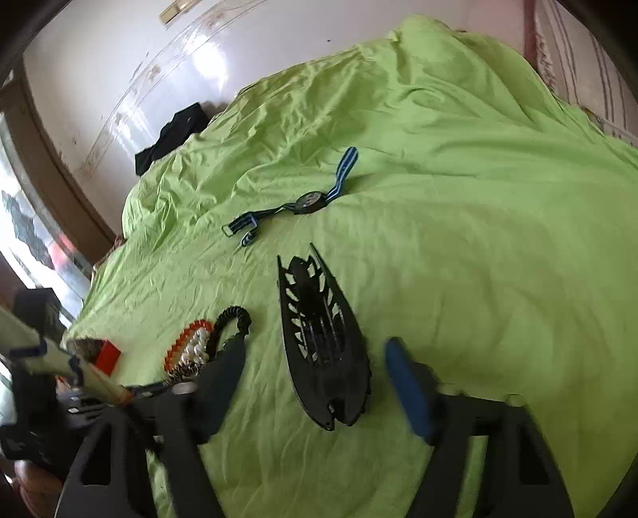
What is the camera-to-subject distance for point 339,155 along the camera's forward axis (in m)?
0.329

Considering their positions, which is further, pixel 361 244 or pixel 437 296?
pixel 361 244

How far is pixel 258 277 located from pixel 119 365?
0.837 ft

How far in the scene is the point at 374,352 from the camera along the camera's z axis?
0.135 meters

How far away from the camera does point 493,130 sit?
166 mm

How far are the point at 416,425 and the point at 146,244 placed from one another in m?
0.637

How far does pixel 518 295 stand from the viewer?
10.7 cm

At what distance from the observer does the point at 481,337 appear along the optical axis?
0.106 metres

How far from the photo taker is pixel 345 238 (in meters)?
0.223

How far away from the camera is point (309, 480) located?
0.315 feet

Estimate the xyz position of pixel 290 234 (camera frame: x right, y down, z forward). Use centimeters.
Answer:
(-2.8, -4.6, 27.4)

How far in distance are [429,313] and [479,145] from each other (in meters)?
0.184

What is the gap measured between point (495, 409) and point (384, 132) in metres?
0.328

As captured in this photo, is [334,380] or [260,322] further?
[260,322]

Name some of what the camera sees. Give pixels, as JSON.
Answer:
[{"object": "white wall", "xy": [120, 59]}]

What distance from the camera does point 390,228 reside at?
0.655ft

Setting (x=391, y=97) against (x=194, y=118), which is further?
(x=194, y=118)

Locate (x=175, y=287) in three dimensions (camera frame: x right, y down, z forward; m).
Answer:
(-0.197, 0.018, 0.307)
